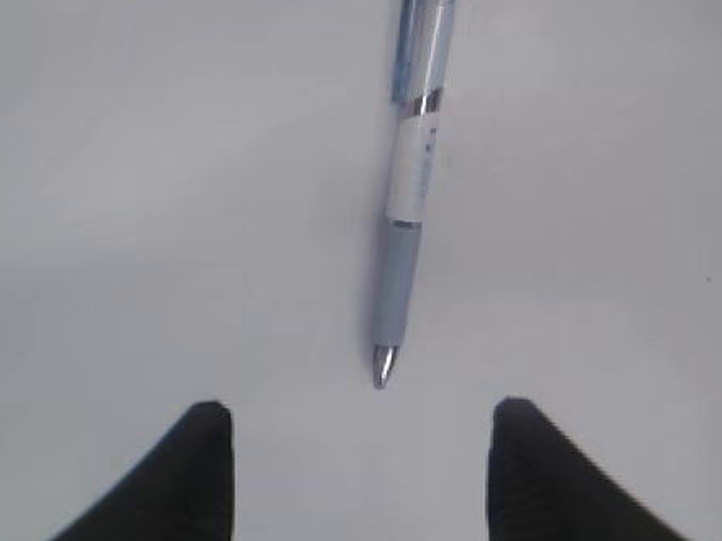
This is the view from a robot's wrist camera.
> What's the depth of the pen at (413, 142) in this frame? Roughly is fine. Say it as you would aloud.
Twenty-four centimetres.
> How far is it from point (63, 523) over to the pen at (413, 142)? Roughly is fine. Say it as you would aloud.
Seventeen centimetres.
> From this vantage point, how far off is point (166, 383)? Roughly is fine. Say it as you would aloud.
Twenty-six centimetres.
> Which is the more distant of point (209, 457) and point (63, 523)?
Point (63, 523).
> How far are point (275, 56) and point (579, 474) from each other? Roughly is fine. Say it as you would aloud.
Seventeen centimetres.
